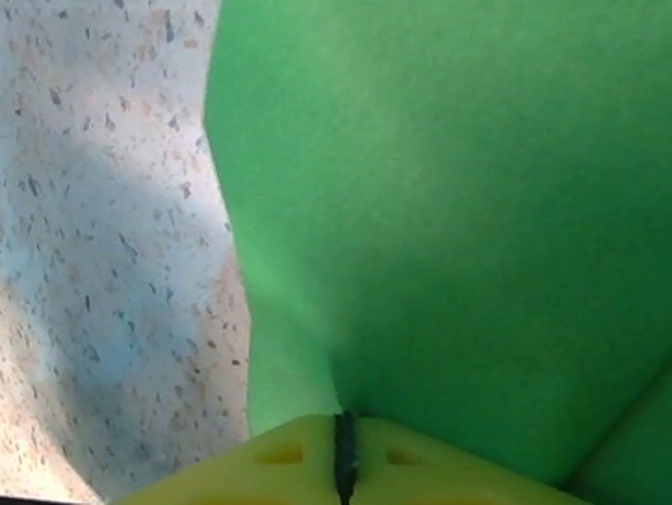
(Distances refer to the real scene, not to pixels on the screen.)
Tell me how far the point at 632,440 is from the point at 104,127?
0.098 meters

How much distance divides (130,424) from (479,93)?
0.367 feet

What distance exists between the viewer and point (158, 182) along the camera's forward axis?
0.118m

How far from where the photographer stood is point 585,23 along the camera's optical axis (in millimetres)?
58

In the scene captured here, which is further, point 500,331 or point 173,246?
point 173,246

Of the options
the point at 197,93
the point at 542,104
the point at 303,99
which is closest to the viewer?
the point at 542,104

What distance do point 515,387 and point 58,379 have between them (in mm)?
131

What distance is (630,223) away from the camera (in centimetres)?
6.1

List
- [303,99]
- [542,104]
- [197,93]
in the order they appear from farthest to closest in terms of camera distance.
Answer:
[197,93]
[303,99]
[542,104]

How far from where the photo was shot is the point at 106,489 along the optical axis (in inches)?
6.63

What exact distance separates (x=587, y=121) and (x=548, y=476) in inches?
1.42

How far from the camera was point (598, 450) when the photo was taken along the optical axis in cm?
7.1

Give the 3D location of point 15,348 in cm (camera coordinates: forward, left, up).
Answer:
(19.0, 8.3, -2.5)

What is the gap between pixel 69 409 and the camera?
0.568 feet

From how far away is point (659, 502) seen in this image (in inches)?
2.63

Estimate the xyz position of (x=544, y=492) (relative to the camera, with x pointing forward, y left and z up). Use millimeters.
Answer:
(71, -20, -23)

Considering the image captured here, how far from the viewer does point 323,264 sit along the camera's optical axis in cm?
8.7

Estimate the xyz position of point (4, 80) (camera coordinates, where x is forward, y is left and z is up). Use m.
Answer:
(0.154, 0.072, 0.037)

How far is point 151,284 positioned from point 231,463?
0.188 feet

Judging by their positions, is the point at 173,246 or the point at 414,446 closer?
the point at 414,446

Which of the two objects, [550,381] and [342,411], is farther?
[342,411]

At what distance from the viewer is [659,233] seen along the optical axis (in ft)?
0.195

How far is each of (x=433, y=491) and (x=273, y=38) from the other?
5.2cm
